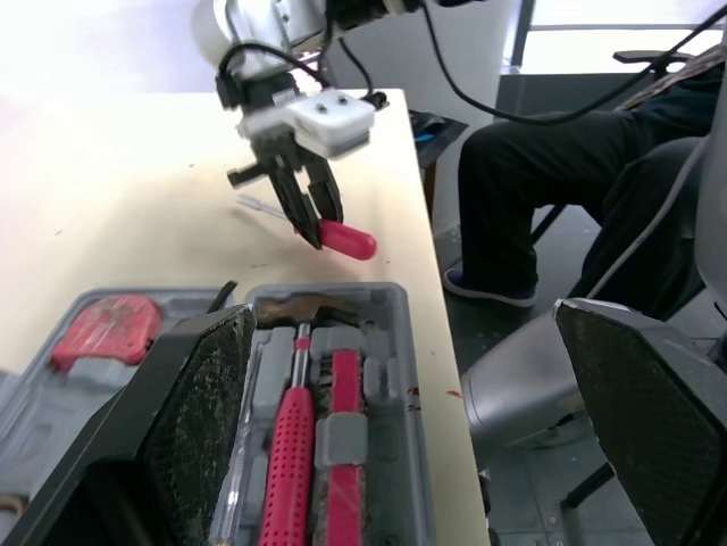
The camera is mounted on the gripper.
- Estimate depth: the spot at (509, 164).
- 95.6 centimetres.
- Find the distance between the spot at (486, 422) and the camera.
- 43.4 centimetres.
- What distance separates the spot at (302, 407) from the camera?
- 25.1 centimetres.
